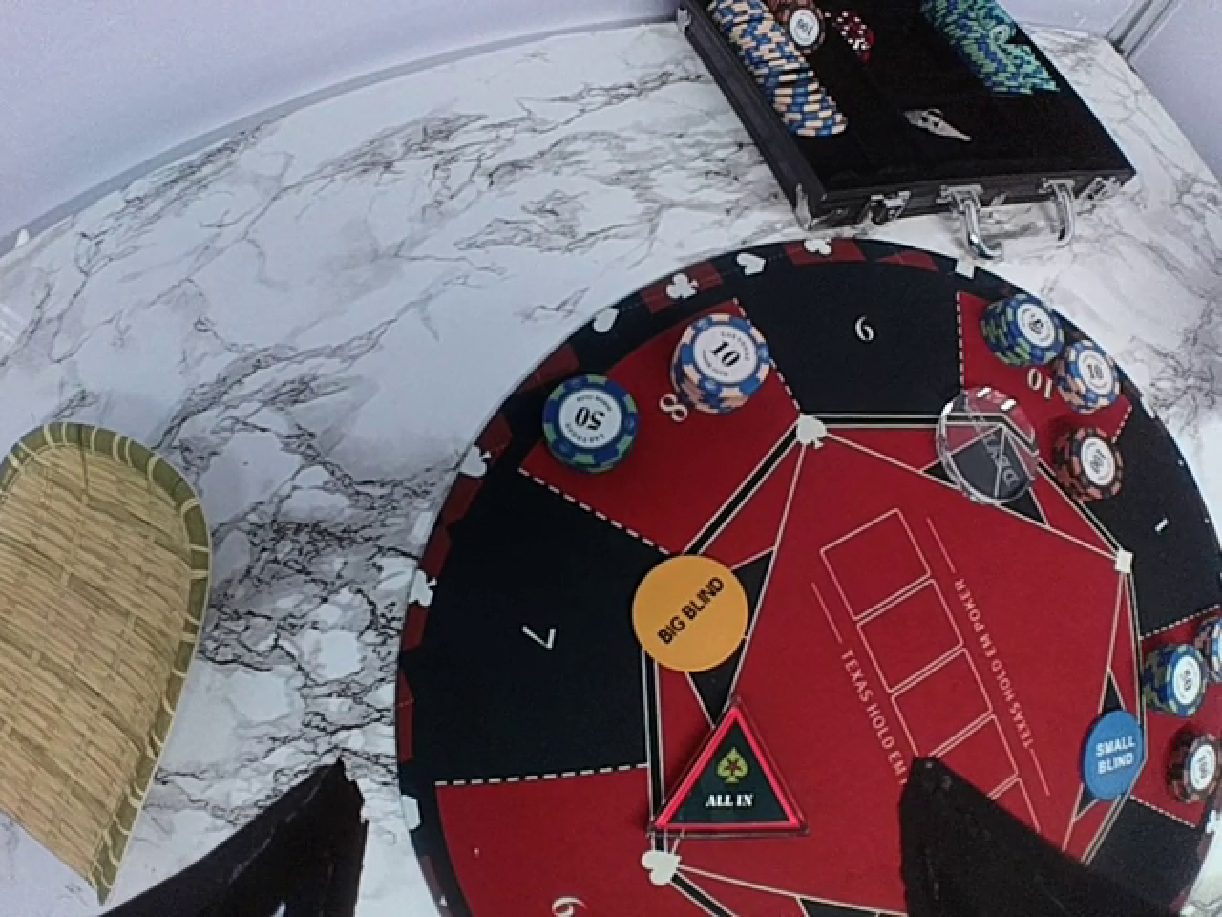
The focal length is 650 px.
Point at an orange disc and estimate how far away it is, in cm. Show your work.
Position in the image: (690, 602)
Opposite edges: (632, 614), (747, 614)
Size in the image = 747 - 632 = 115 px
Physical size: about 4.8 cm
Distance = focal length * physical size / size in the image = 650 * 4.8 / 115 = 27.1 cm
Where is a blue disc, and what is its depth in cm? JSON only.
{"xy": [1114, 755], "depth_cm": 24.8}
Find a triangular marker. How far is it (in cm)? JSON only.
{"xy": [732, 793], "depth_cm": 24.1}
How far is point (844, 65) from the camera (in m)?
0.35
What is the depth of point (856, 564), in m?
0.28
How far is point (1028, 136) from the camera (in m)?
0.35
